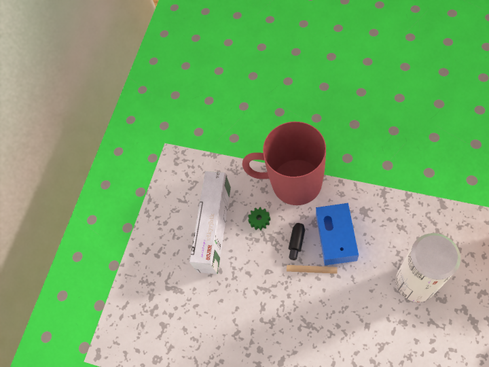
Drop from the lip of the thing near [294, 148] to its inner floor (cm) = 10.6
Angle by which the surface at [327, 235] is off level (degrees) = 0
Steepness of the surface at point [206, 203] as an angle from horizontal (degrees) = 0
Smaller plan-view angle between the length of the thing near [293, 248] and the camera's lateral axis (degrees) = 76
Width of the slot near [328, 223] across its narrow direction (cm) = 1.1
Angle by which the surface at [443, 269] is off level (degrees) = 0
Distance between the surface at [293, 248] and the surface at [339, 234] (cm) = 6.5
